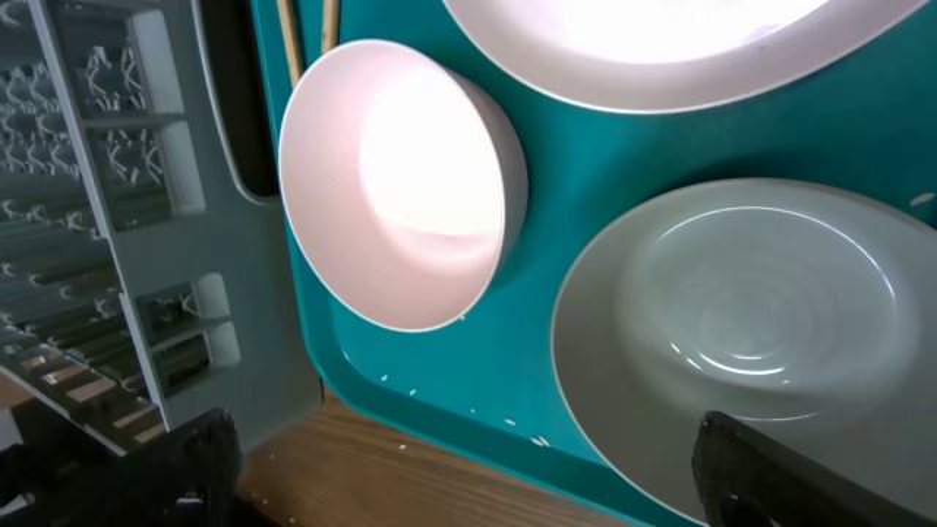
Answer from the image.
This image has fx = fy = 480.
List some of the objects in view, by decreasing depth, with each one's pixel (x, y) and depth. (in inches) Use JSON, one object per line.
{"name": "teal tray", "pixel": [480, 387], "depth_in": 10.3}
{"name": "gray plastic crate", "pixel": [145, 287], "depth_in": 9.6}
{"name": "pink bowl", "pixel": [404, 182], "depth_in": 9.4}

